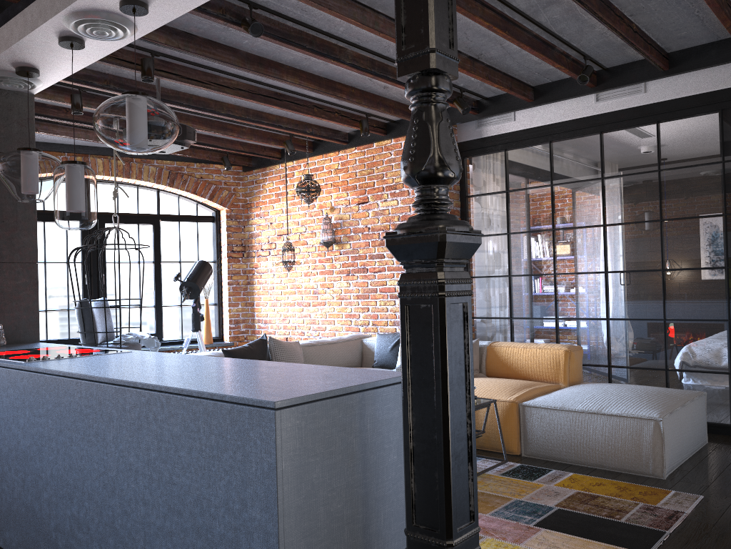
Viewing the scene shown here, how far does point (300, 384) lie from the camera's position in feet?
6.17

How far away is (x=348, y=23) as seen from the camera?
3840 mm

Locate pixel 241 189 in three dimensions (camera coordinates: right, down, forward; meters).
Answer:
(-1.51, -1.09, 7.70)

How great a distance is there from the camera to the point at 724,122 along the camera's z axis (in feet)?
14.8

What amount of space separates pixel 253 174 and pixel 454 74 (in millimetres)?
6144

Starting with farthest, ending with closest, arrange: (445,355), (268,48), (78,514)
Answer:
(268,48), (78,514), (445,355)

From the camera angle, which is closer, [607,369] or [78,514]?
[78,514]

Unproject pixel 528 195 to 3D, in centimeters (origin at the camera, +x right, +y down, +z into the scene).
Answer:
(141, -72, 549)

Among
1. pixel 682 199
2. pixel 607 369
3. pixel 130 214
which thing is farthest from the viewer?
pixel 130 214

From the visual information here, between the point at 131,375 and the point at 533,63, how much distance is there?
372cm

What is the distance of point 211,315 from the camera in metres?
44.1

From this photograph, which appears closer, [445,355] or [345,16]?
[445,355]

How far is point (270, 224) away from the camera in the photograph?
292 inches

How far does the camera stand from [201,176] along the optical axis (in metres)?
7.45

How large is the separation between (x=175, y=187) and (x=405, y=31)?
602 cm

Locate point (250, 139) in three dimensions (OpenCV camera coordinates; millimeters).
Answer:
(-1132, -1362, 6218)

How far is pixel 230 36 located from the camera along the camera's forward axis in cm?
399

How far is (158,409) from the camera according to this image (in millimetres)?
1966

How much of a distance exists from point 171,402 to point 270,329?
5541 mm

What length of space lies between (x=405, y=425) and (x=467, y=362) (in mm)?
237

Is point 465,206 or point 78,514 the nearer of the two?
point 78,514

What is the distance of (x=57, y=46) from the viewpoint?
3.26m

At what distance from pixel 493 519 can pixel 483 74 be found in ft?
10.0
